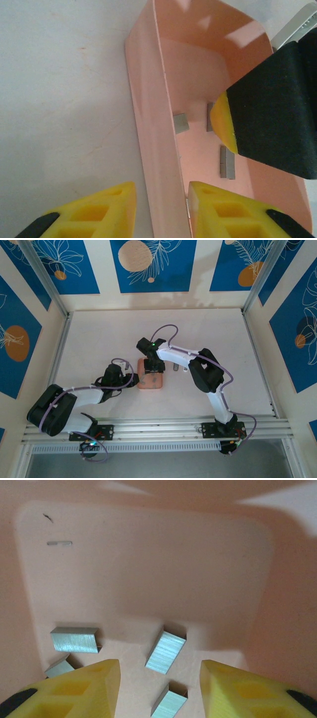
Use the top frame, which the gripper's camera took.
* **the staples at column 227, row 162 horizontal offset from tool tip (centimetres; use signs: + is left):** -5.6
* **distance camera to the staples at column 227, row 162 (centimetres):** 16.4
